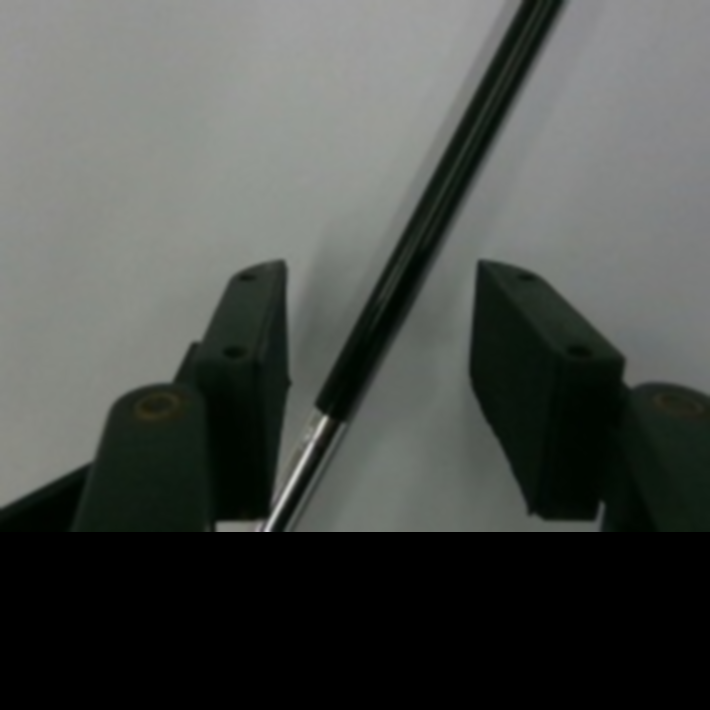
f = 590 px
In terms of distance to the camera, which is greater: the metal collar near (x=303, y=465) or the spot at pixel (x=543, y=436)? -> The metal collar near (x=303, y=465).
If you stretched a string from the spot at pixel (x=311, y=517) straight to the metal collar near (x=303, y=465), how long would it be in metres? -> Estimated: 0.012 m.
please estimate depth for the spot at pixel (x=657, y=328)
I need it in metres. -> Roughly 0.118 m from the viewpoint.
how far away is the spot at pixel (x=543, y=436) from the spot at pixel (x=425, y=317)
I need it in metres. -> Somewhere around 0.050 m.
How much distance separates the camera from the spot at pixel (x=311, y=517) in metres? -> Roughly 0.122 m from the viewpoint.
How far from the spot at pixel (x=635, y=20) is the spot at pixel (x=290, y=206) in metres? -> Roughly 0.077 m.
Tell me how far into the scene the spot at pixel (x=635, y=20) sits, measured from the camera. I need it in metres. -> Maybe 0.116 m.
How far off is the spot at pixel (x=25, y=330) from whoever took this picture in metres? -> Roughly 0.123 m from the viewpoint.
